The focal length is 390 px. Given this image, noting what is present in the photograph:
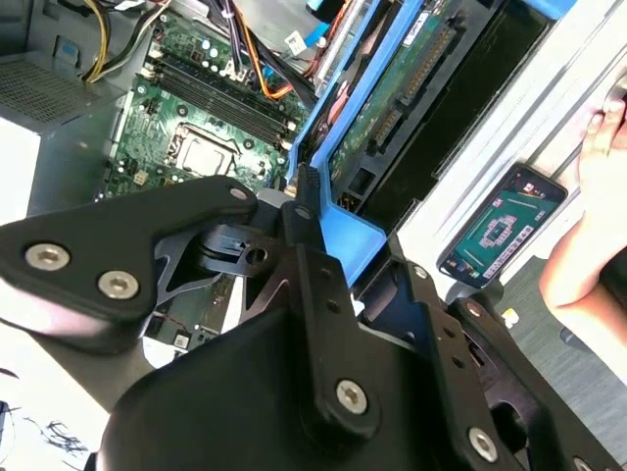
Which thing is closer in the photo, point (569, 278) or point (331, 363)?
point (331, 363)

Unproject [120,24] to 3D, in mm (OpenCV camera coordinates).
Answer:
(-182, -199, 366)

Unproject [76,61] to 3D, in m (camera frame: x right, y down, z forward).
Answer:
(-0.236, -0.172, 0.384)

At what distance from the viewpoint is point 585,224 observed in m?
0.48

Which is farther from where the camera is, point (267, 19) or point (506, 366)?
point (267, 19)

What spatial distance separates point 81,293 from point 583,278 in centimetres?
66.2

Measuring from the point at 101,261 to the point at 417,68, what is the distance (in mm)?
99

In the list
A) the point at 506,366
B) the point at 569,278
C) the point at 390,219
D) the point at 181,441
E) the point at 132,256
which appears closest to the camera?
the point at 181,441

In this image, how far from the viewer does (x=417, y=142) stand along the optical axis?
12.1 centimetres

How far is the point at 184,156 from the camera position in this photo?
42.1 centimetres

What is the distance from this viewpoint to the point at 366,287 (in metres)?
0.13

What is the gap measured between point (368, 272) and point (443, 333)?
0.05 m

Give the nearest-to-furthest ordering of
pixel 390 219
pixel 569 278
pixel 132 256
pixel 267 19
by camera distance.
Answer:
1. pixel 132 256
2. pixel 390 219
3. pixel 267 19
4. pixel 569 278

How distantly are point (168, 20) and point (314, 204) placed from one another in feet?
1.06

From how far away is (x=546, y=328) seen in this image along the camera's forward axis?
1691mm

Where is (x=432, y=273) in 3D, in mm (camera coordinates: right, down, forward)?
(162, 54, 523)

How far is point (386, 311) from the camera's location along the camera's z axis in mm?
120

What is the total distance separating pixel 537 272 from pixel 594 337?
101.3 cm

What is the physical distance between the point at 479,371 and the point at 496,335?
1.2 centimetres

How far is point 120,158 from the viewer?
0.43 m

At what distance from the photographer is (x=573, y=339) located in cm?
72.2

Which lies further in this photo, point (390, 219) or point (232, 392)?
point (390, 219)

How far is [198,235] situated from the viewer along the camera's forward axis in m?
0.10
